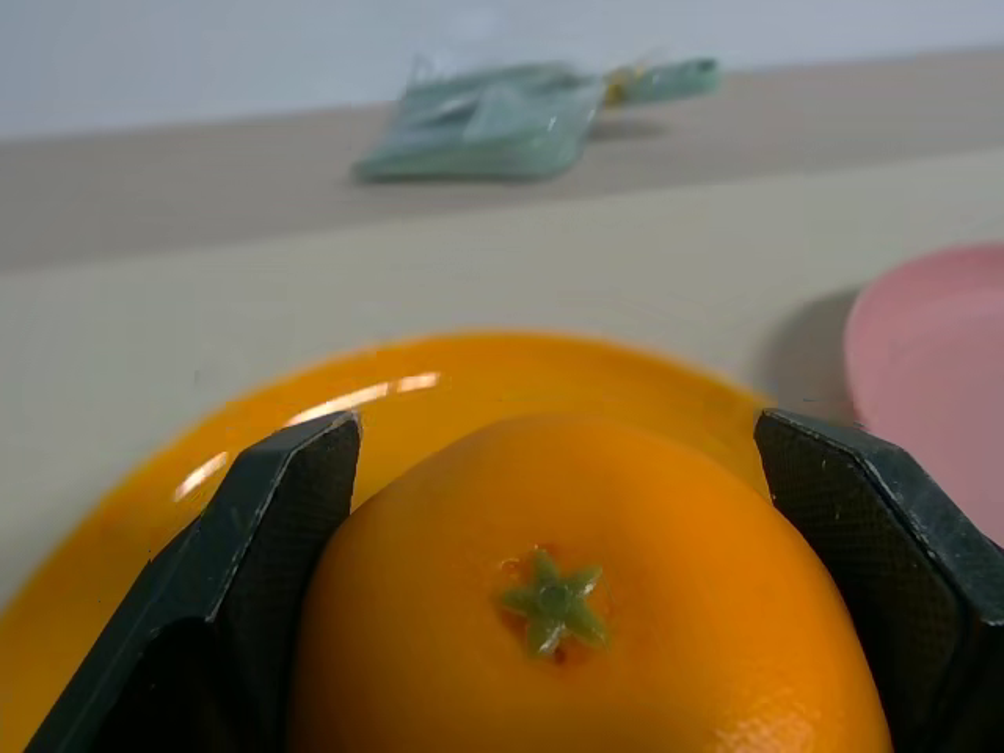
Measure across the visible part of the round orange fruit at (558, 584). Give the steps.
True span ≈ 6.2 cm
Edges: (311, 584), (833, 584)
Span in pixels = 833 - 311 = 522 px
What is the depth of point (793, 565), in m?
0.070
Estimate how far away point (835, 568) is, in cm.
7.8
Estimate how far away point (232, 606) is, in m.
0.061
